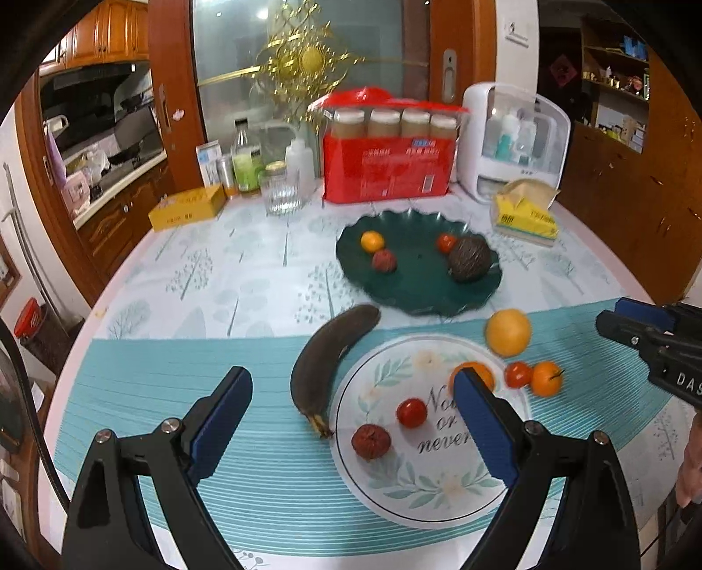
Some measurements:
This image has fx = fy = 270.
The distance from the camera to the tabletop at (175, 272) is 15.5 inches.
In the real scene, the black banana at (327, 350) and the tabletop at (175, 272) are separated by 12.9 inches, point to point.
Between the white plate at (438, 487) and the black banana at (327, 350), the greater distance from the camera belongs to the black banana.
